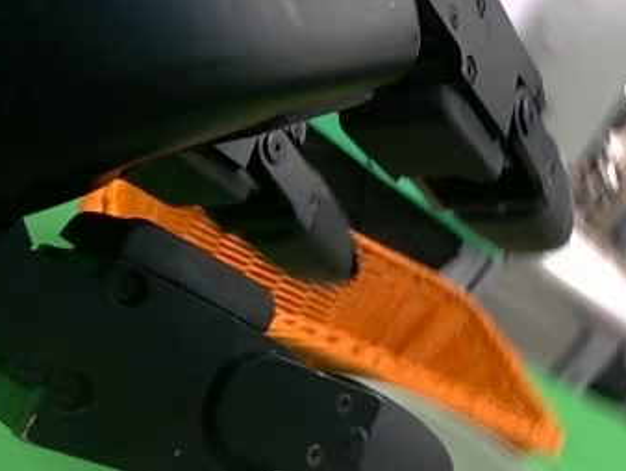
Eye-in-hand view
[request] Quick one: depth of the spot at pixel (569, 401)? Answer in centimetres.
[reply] 74.6 centimetres
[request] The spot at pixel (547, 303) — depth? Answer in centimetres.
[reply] 117.8 centimetres
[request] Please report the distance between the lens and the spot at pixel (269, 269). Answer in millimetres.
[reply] 498 millimetres
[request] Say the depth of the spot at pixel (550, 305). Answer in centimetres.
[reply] 118.3 centimetres
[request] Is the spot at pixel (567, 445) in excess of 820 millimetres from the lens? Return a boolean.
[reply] False
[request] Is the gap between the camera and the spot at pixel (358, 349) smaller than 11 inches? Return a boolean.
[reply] False
